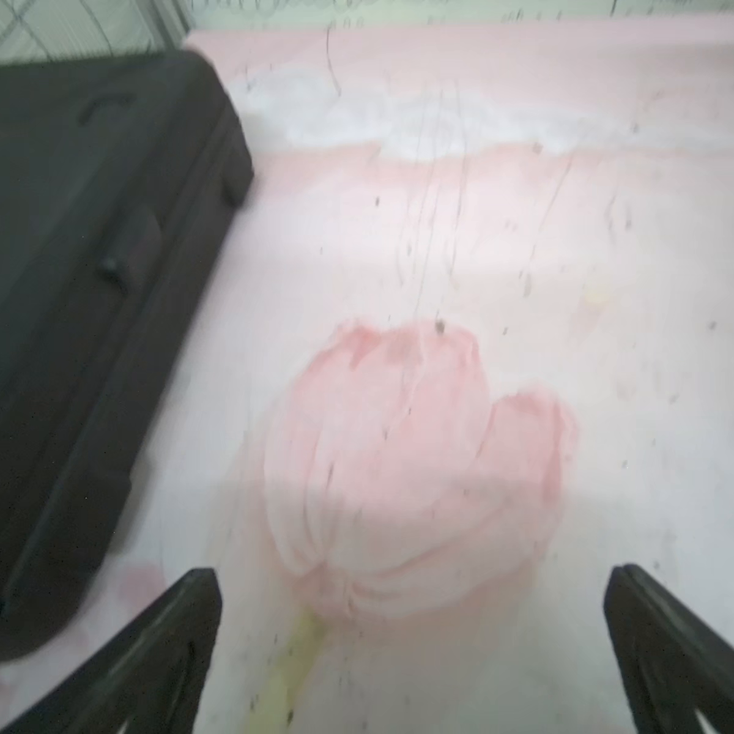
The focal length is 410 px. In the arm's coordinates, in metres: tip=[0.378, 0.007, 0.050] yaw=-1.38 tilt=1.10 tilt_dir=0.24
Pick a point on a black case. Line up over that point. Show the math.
Black case: pixel (39, 192)
Spot straight below the gripper: (426, 610)
Offset right in the picture: about -0.124 m
Offset up in the picture: about 0.112 m
Picture right, in the arm's axes = (cos(yaw), sin(yaw)) = (cos(-1.38), sin(-1.38)) = (0.190, -0.982)
Picture up, in the arm's axes = (-sin(yaw), cos(yaw)) = (0.982, 0.190)
Move = offset right * picture right + offset up * picture up = -0.124 * (0.190, -0.982) + 0.112 * (0.982, 0.190) = (0.086, 0.143) m
New position = tip + move = (0.378, 0.007) + (0.086, 0.143) = (0.464, 0.150) m
Length of the move = sqrt(0.086^2 + 0.143^2) = 0.167 m
Lined up to begin with (within 0.02 m)? 0.167 >= 0.02, so no
